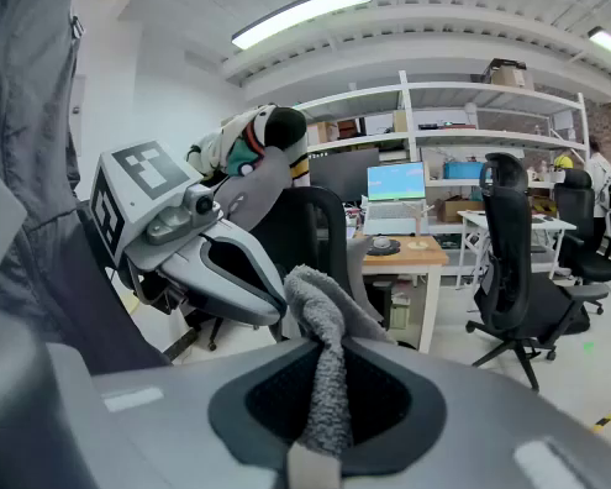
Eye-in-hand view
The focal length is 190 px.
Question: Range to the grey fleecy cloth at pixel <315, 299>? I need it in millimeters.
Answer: 107 millimeters.

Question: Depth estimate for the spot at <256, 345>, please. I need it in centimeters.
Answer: 140.4 centimeters.

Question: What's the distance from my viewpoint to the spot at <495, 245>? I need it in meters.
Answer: 0.600 meters.

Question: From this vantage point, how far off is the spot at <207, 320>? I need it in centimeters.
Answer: 178.2 centimeters.

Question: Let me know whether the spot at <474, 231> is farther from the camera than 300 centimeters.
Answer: No.

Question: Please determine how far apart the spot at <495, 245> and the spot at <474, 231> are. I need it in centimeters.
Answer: 96.3 centimeters.

